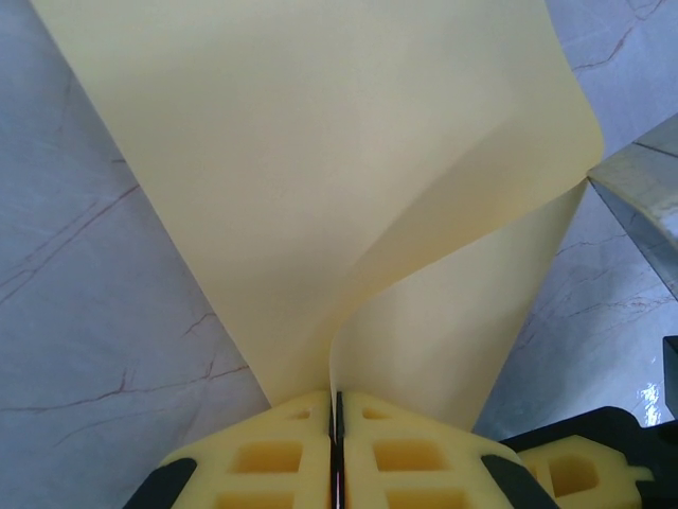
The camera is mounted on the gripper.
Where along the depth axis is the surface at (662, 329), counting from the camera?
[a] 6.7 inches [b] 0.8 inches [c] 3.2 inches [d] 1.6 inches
[a]

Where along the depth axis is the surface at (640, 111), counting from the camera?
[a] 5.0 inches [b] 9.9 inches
[a]

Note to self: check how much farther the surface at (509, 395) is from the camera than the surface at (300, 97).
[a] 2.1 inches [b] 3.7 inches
[a]

